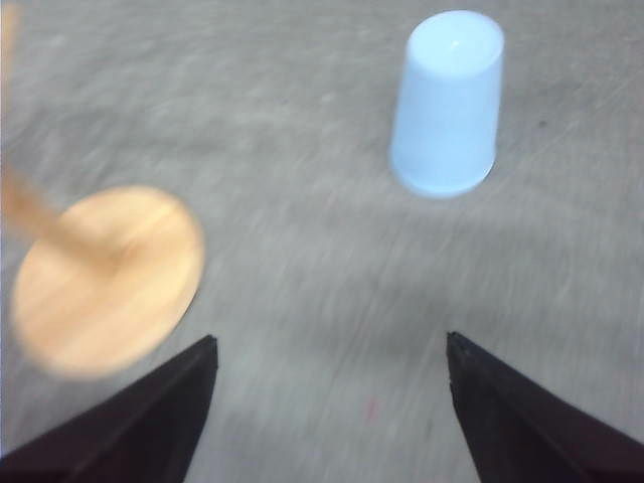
Operator: Do you think the surface at 200,192 or the inverted cup seen at 448,102 is closer to the camera?
A: the inverted cup seen at 448,102
B: the surface at 200,192
Robot: A
Operator: Do you think the surface at 488,382 or the surface at 129,217 is closer to the camera?
A: the surface at 129,217
B: the surface at 488,382
Robot: B
Operator: Do you think the surface at 240,204 or the surface at 361,422 is closer to the camera?
A: the surface at 361,422
B: the surface at 240,204
Robot: A
Operator: The surface at 200,192 to the inverted cup seen at 448,102, how far?
A: 41.6 centimeters
B: 79.5 centimeters
C: 11.4 centimeters
D: 21.8 centimeters
Robot: D
Operator: What depth would a depth sensor at the camera report for the surface at 312,201?
A: 20.7 centimeters
B: 37.1 centimeters
C: 6.4 centimeters
D: 11.5 centimeters
Robot: B
